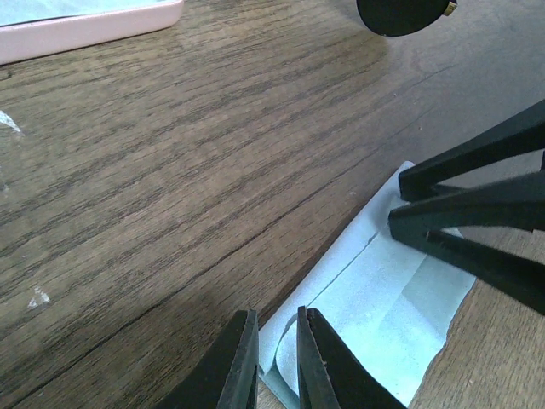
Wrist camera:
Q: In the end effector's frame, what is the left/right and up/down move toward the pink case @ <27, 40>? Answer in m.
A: It's 0.090 m to the left and 0.076 m up in the gripper's frame.
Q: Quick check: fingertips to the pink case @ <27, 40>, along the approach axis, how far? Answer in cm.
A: About 6.1 cm along the axis.
